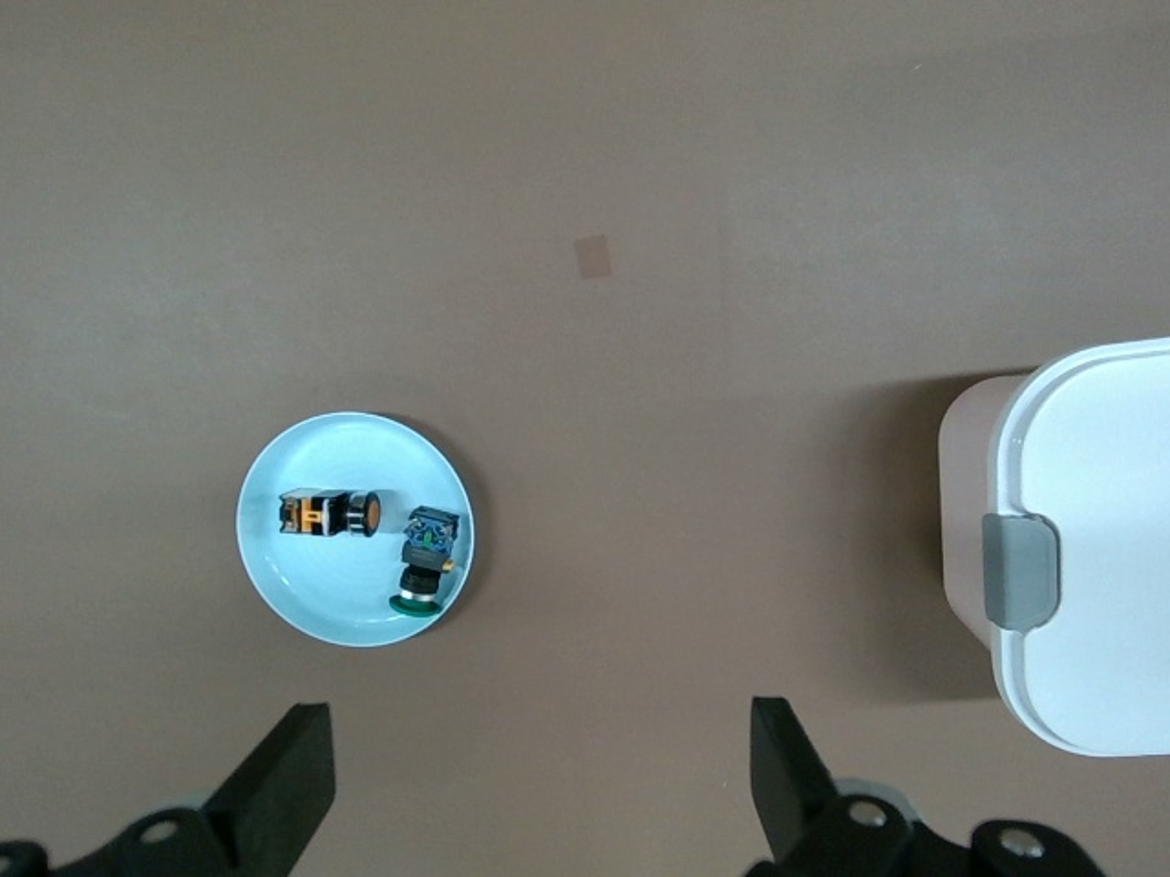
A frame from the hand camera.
Question: Let's figure out how wide the blue plate is.
Answer: For the blue plate, the width is 18.3 centimetres.

